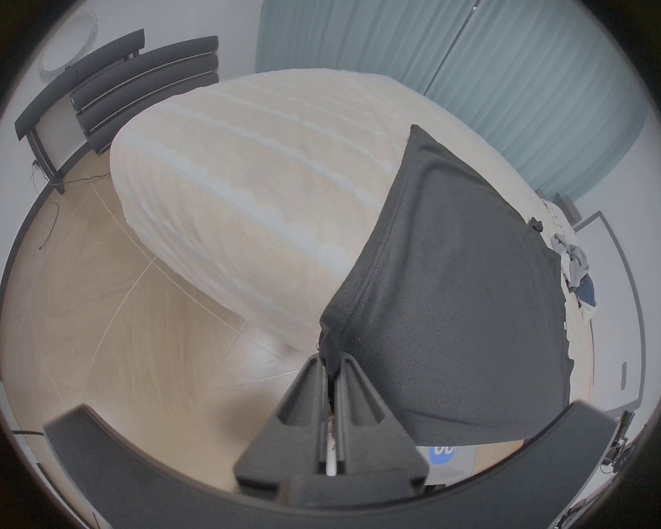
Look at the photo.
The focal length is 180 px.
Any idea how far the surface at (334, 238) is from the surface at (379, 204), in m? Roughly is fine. Around 0.07 m.
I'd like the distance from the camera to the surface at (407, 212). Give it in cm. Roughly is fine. I'd estimate 16 cm.
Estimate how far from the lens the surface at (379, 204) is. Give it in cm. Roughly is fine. It's about 16 cm away.
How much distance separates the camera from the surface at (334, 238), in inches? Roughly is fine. It's 5 in away.
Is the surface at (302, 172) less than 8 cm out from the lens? No
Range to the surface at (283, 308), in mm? Somewhere near 155 mm.
